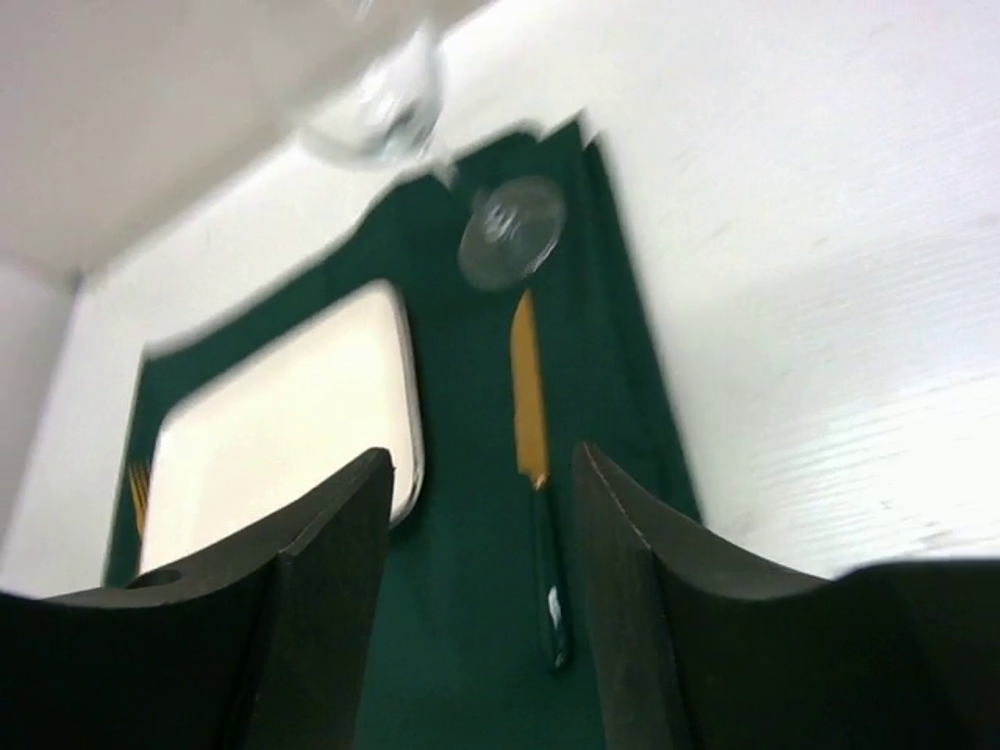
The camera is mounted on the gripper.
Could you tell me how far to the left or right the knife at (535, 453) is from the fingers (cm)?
Roughly 2.2 cm to the right for the knife at (535, 453).
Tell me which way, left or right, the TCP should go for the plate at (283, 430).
Going by the photo, left.
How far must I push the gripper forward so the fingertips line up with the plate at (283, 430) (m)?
0.168 m in the pointing direction.
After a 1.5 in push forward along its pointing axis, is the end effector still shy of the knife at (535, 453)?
Yes.
